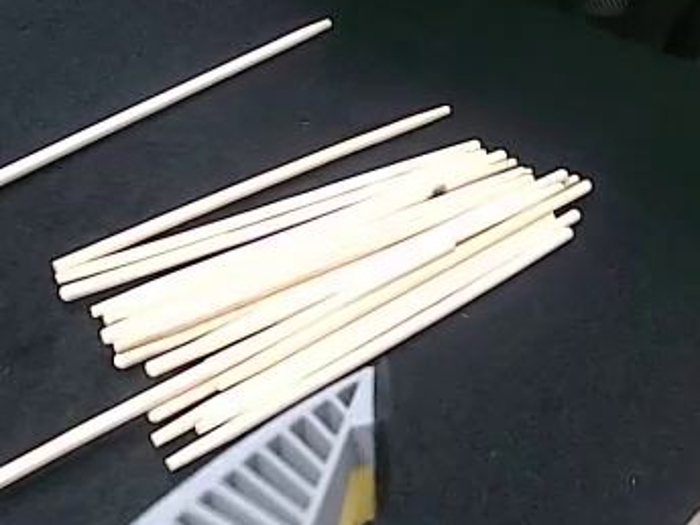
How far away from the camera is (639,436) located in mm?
349

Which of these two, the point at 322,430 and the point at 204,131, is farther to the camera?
the point at 204,131

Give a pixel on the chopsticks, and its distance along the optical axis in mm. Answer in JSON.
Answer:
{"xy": [336, 285], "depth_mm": 381}

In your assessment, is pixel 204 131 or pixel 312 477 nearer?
pixel 312 477

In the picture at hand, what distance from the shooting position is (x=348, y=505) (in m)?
0.12

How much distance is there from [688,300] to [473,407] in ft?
0.40

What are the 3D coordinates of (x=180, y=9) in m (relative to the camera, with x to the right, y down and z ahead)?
(-0.089, -0.134, 0.496)

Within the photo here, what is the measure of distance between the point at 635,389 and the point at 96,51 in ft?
0.99

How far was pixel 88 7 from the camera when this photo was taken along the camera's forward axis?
0.48 metres

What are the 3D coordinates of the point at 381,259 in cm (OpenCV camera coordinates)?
(1.3, -0.1, 39.3)

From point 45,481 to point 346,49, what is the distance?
0.27 meters

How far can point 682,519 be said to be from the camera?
32.8 cm

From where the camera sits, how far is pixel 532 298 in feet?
1.28

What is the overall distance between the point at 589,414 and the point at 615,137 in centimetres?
17.8

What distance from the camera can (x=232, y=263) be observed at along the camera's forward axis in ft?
1.26

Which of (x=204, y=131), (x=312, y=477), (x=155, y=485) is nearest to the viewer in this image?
(x=312, y=477)

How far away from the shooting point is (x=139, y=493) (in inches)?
12.43

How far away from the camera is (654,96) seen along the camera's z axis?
1.636ft
